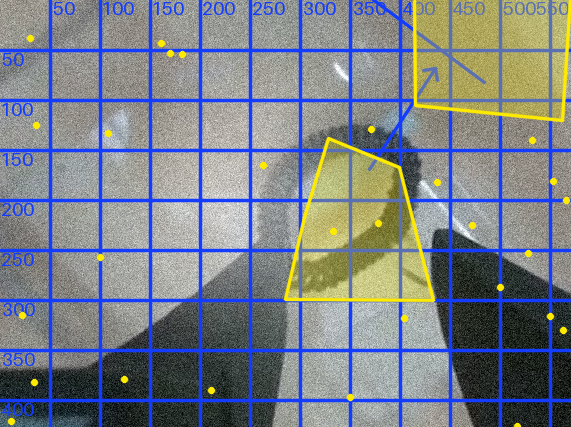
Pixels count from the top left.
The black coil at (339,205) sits 7 cm from the gripper's fingertips.
